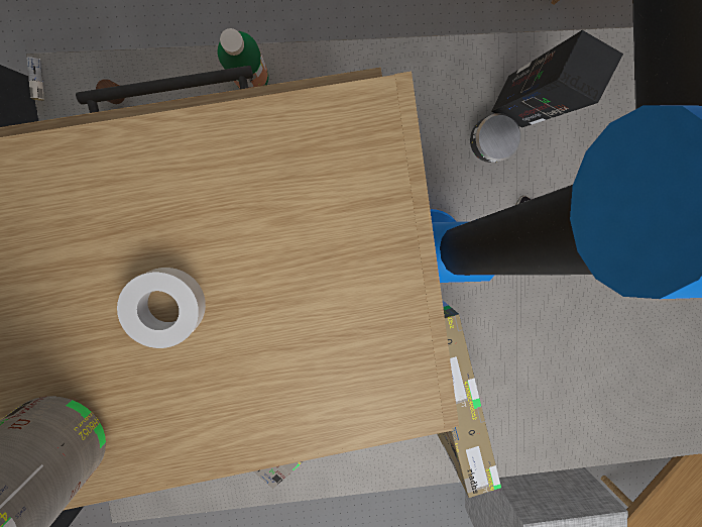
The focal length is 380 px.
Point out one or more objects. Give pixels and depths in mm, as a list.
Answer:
- box (559, 81): 509 mm
- can (495, 137): 678 mm
- bottle (242, 56): 526 mm

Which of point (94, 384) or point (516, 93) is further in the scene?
point (516, 93)

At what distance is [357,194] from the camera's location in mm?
309

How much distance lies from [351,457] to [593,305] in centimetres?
59.7

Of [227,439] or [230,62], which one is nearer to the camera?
[227,439]

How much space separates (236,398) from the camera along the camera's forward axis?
0.33m

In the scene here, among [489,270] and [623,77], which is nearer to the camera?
[489,270]

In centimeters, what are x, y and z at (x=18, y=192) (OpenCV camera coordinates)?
(-25.9, -5.5, 28.6)

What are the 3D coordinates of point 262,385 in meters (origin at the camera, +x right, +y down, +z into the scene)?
(-0.078, 0.106, 0.332)

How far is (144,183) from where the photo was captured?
0.961ft

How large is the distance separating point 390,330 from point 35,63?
0.74 meters

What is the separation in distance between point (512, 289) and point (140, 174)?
2.295ft

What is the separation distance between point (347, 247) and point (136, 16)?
1415mm

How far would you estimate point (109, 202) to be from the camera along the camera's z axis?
0.29m

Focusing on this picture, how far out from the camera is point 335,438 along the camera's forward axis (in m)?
0.35

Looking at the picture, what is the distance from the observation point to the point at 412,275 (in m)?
0.33

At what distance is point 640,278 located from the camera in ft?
0.62

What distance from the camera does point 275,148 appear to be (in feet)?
0.97
